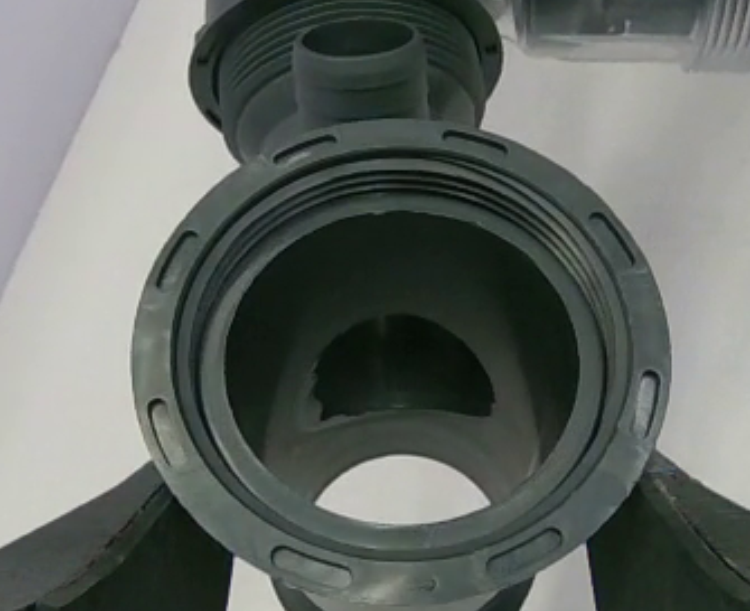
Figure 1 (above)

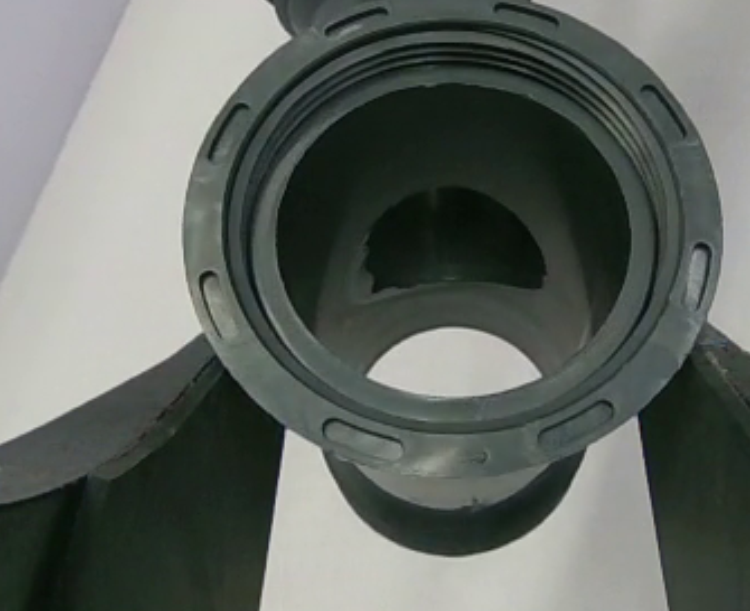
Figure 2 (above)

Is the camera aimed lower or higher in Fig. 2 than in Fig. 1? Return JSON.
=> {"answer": "lower"}
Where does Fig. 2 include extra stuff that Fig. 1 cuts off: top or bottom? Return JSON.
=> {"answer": "bottom"}
